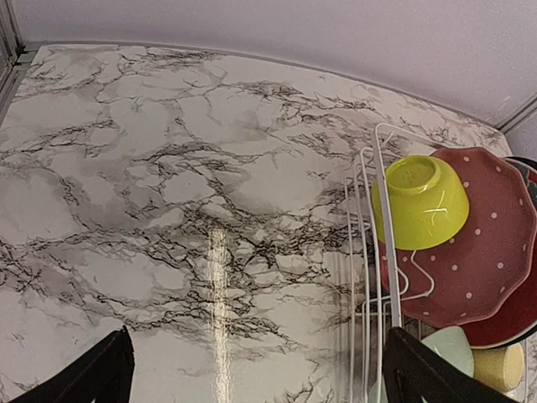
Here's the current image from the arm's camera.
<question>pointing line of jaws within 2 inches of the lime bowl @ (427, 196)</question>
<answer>No</answer>
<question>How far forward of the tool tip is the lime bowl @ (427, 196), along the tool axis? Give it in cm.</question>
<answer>~16.0 centimeters</answer>
